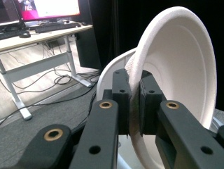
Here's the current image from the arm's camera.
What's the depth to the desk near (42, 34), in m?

1.42

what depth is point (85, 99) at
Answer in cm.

178

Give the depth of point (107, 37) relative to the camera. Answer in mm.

1718

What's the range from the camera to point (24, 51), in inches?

125

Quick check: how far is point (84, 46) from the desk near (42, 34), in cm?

61

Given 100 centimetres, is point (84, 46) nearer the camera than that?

Nope

